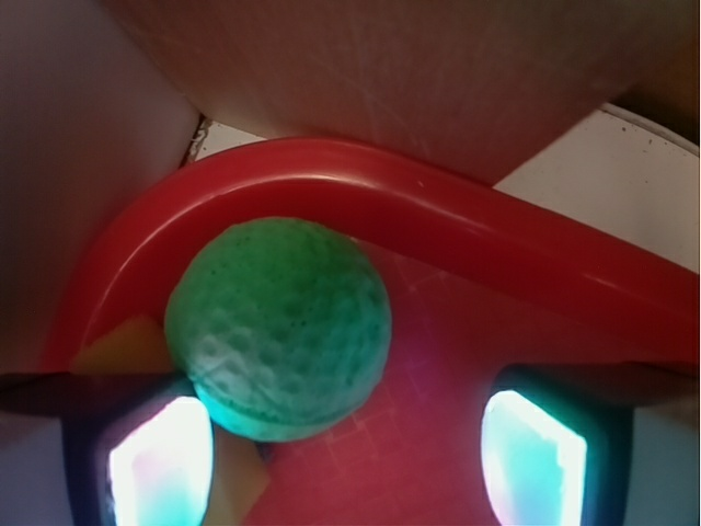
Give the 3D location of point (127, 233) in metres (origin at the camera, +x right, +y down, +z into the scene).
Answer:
(-0.046, -0.008, 0.079)

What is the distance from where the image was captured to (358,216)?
0.270ft

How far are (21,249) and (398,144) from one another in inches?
3.00

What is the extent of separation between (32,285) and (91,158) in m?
0.029

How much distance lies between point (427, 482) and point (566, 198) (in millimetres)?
80

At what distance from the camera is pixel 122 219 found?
0.080 meters

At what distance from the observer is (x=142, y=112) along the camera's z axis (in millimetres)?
78

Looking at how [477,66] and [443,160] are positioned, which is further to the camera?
[443,160]

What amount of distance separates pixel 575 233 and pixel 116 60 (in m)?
0.096

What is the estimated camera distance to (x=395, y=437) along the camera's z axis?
8.6 centimetres

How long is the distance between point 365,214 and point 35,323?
7.7 centimetres

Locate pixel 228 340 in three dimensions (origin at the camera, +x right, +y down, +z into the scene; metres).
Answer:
(-0.016, 0.011, 0.056)

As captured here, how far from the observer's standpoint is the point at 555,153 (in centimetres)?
9.2

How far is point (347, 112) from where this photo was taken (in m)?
0.067

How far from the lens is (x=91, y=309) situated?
3.06 inches

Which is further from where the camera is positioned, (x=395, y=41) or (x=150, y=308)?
(x=150, y=308)

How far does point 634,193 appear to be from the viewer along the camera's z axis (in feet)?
0.295

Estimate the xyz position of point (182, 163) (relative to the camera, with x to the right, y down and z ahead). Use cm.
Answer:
(-4.2, -2.9, 9.9)

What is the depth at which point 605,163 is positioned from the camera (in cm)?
9.1

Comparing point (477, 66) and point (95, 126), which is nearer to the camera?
point (477, 66)
